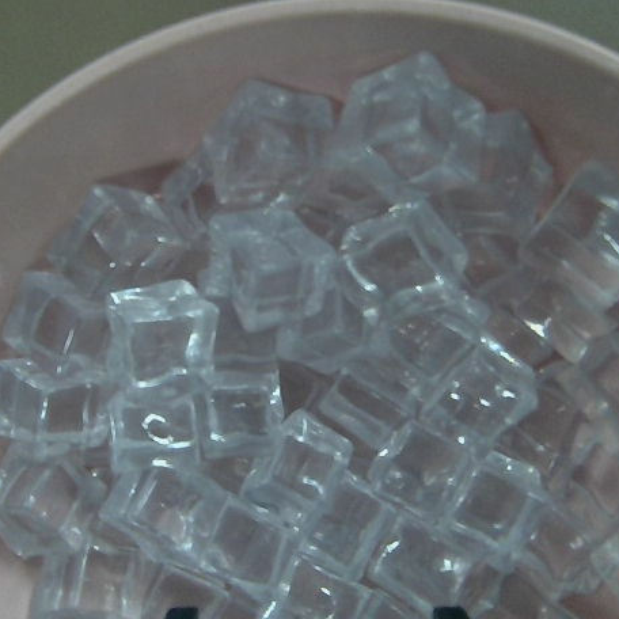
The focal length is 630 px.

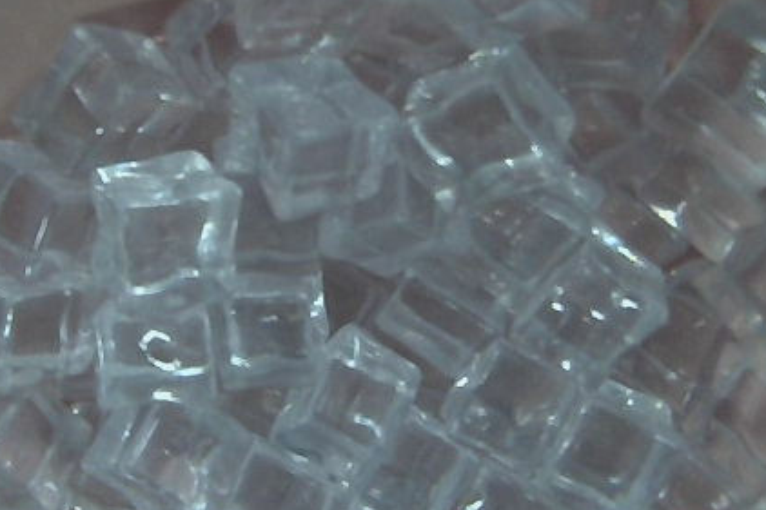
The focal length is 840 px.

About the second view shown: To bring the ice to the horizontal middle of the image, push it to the right.
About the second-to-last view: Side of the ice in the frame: left.
